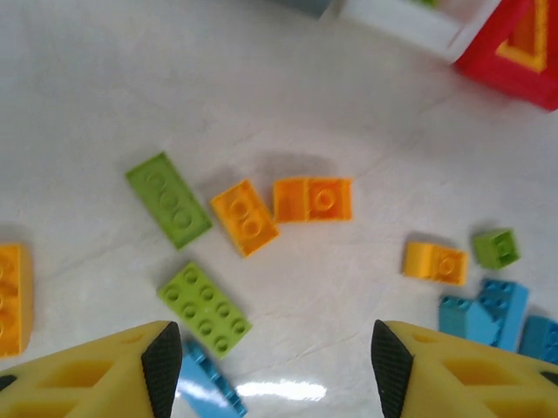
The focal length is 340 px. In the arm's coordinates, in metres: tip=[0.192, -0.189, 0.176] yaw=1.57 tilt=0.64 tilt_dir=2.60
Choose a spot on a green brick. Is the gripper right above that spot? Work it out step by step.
Green brick: pixel (155, 182)
Where the gripper would land: (196, 280)
Error right in the picture ≈ -0.027 m
Error up in the picture ≈ 0.066 m
Picture right, in the arm's axes = (cos(yaw), sin(yaw)) = (cos(1.57), sin(1.57)) = (0.001, 1.000)
Picture up, in the arm's axes = (-sin(yaw), cos(yaw)) = (-1.000, 0.001)
Move = error right * picture right + error up * picture up = -0.027 * (0.001, 1.000) + 0.066 * (-1.000, 0.001) = (-0.066, -0.027) m
Goal = tip + move = (0.192, -0.189) + (-0.066, -0.027) = (0.126, -0.216) m
Distance to move = sqrt((-0.066)^2 + (-0.027)^2) = 0.071 m
Lined up (within 0.02 m)? 0.071 >= 0.02, so no
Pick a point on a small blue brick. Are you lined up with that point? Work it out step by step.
Small blue brick: pixel (462, 318)
Where the gripper would land: (196, 280)
Error right in the picture ≈ 0.224 m
Error up in the picture ≈ -0.042 m
Picture right, in the arm's axes = (cos(yaw), sin(yaw)) = (cos(1.57), sin(1.57)) = (0.001, 1.000)
Picture up, in the arm's axes = (-sin(yaw), cos(yaw)) = (-1.000, 0.001)
Move = error right * picture right + error up * picture up = 0.224 * (0.001, 1.000) + (-0.042) * (-1.000, 0.001) = (0.042, 0.224) m
Goal = tip + move = (0.192, -0.189) + (0.042, 0.224) = (0.234, 0.035) m
Distance to move = sqrt(0.042^2 + 0.224^2) = 0.228 m
Lined up (within 0.02 m)? 0.228 >= 0.02, so no
